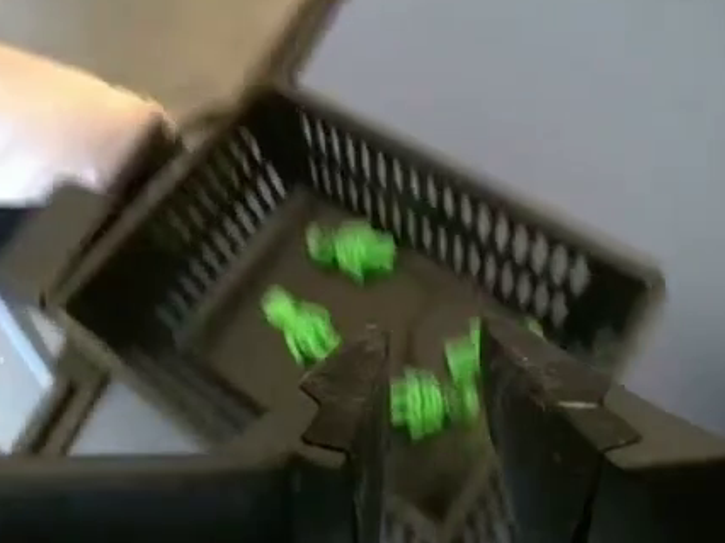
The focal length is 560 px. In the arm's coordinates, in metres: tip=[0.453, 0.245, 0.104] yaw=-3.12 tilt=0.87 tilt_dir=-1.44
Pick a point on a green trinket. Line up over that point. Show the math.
Green trinket: pixel (419, 400)
Where the gripper would land: (442, 439)
Error right in the picture ≈ -0.007 m
Error up in the picture ≈ 0.012 m
Picture right, in the arm's axes = (cos(yaw), sin(yaw)) = (cos(-3.12), sin(-3.12)) = (-1.000, -0.022)
Picture up, in the arm's axes = (-sin(yaw), cos(yaw)) = (0.022, -1.000)
Move = error right × picture right + error up × picture up = -0.007 × (-1.000, -0.022) + 0.012 × (0.022, -1.000) = (0.007, -0.012) m
Target = tip + move = (0.453, 0.245) + (0.007, -0.012) = (0.460, 0.233) m
Distance to move = √(0.007² + (-0.012)²) = 0.014 m
Lined up before the move (within 0.02 m)? 0.014 < 0.02, so yes
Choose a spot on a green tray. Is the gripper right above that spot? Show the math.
Green tray: pixel (429, 205)
Where the gripper would land: (442, 439)
Error right in the picture ≈ 0.001 m
Error up in the picture ≈ 0.072 m
Picture right, in the arm's axes = (cos(yaw), sin(yaw)) = (cos(-3.12), sin(-3.12)) = (-1.000, -0.022)
Picture up, in the arm's axes = (-sin(yaw), cos(yaw)) = (0.022, -1.000)
Move = error right × picture right + error up × picture up = 0.001 × (-1.000, -0.022) + 0.072 × (0.022, -1.000) = (0.001, -0.072) m
Target = tip + move = (0.453, 0.245) + (0.001, -0.072) = (0.454, 0.173) m
Distance to move = √(0.001² + (-0.072)²) = 0.072 m
Lined up (within 0.02 m)? 0.072 ≥ 0.02, so no
